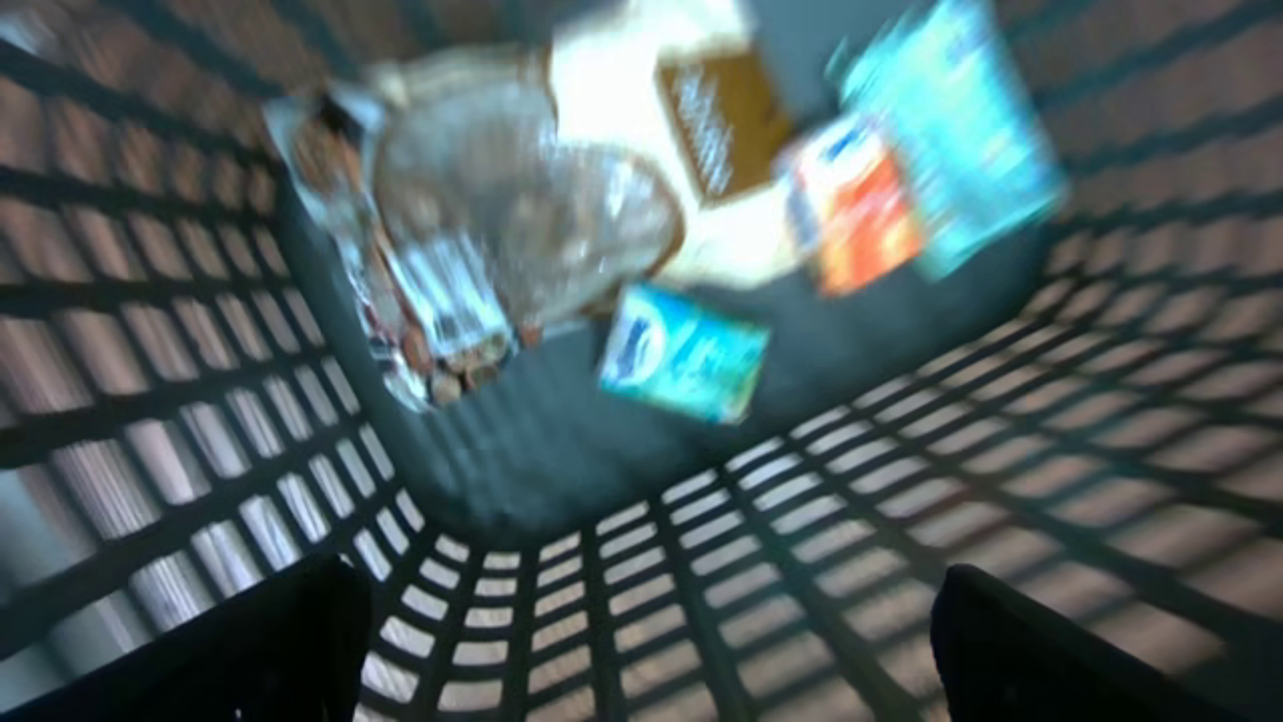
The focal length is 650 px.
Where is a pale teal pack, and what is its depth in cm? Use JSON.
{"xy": [933, 81], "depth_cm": 31.1}
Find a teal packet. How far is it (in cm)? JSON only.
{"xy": [684, 351], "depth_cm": 31.1}
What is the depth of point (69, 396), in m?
0.167
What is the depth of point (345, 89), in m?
0.280
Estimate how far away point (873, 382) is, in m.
0.346
